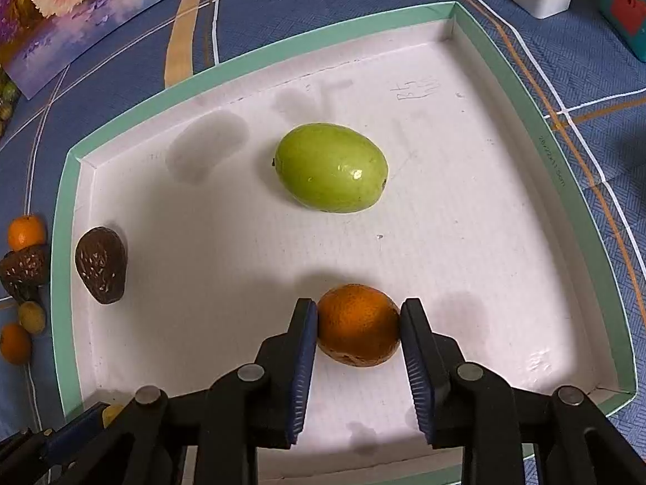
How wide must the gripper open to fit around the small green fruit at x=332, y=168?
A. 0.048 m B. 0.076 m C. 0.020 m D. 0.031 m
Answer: A.
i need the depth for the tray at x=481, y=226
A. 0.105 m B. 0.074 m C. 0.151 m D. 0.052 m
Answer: C.
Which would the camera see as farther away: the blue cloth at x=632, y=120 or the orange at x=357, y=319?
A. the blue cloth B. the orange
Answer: A.
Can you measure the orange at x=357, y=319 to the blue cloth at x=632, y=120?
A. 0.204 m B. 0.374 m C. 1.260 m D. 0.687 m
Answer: A.
